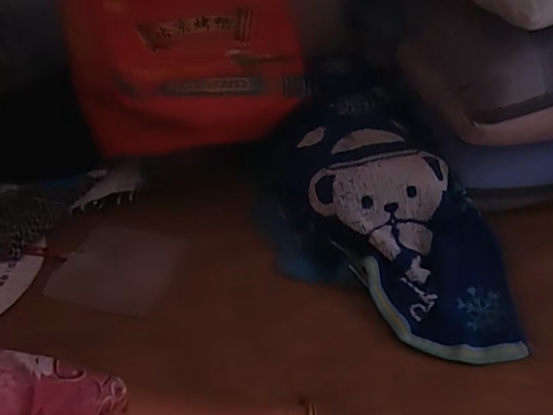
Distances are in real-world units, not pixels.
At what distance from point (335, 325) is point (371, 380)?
2.76 inches

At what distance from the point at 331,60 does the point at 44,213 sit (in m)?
0.479

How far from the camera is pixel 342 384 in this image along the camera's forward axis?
489mm

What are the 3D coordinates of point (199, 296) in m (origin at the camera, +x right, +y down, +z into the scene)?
(-0.089, 0.103, 0.601)

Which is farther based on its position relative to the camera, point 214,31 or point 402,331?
point 214,31

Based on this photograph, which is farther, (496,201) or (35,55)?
(35,55)

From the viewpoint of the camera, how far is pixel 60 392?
293 mm

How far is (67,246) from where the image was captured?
26.28 inches

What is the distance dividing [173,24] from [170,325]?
43.7cm

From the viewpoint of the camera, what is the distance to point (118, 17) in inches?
30.93

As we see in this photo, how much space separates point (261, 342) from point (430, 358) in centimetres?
17.1

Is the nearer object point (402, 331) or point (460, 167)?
point (402, 331)

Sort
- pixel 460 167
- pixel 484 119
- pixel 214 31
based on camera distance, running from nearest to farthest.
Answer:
1. pixel 484 119
2. pixel 460 167
3. pixel 214 31

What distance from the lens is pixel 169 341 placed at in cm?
55.5

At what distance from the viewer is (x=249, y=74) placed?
2.205 feet

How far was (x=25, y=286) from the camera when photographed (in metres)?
0.626

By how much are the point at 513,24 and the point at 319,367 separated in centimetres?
38.5

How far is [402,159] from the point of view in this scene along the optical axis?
2.018 feet

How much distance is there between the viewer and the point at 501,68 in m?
0.535

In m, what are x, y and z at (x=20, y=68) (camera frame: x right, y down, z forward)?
(-0.409, -0.222, 0.821)

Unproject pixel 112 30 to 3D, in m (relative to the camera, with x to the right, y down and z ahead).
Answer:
(-0.253, -0.272, 0.792)

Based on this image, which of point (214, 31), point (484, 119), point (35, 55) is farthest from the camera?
point (35, 55)

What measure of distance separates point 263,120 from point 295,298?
247mm
